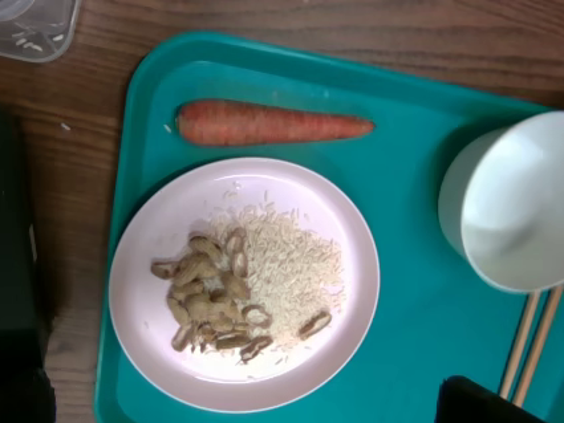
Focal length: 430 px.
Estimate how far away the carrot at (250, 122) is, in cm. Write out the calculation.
Actual size ≈ 12.7 cm
Edges: (177, 122), (372, 122)
Size in the image = 372 − 177 = 195 px
Depth = focal length × actual size ÷ size in the image = 430 × 12.7 ÷ 195 = 28.0 cm
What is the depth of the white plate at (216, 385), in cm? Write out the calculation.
Actual size ≈ 18.7 cm
Edges: (109, 285), (378, 285)
Size in the image = 378 − 109 = 269 px
Depth = focal length × actual size ÷ size in the image = 430 × 18.7 ÷ 269 = 29.9 cm
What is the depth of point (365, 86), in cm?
28.6
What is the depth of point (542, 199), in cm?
32.3
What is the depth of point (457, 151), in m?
0.314
